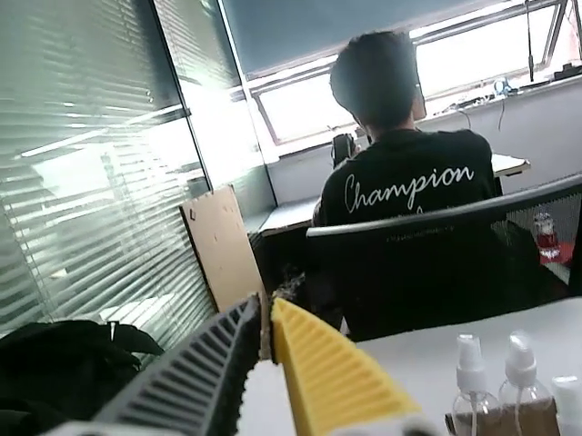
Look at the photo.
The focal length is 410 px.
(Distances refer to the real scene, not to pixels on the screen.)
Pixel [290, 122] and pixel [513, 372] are 7.3 feet apart.
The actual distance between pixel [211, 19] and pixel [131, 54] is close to 3.1 feet.
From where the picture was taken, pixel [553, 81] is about 7.2 feet away.
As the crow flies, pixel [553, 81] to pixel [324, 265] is 7.0 feet.
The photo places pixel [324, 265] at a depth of 2.4 feet.
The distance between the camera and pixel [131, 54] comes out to 4.0 feet.
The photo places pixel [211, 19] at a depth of 6.6 feet.
